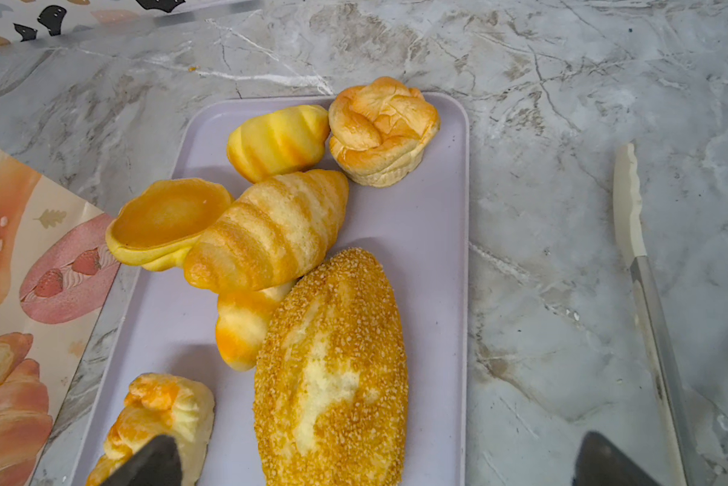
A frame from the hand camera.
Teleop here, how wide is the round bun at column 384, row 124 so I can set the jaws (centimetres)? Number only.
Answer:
8.4
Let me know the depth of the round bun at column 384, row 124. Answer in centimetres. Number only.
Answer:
32.0
